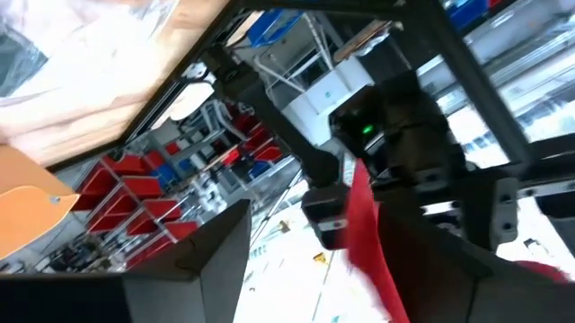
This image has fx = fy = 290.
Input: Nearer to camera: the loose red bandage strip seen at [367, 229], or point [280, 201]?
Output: the loose red bandage strip seen at [367, 229]
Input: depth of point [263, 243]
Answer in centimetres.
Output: 544.1 cm
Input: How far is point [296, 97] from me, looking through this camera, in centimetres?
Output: 500.4 cm
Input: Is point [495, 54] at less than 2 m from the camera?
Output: no
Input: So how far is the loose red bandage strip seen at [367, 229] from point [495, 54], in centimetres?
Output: 476.2 cm
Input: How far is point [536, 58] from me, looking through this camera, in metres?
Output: 3.499 m
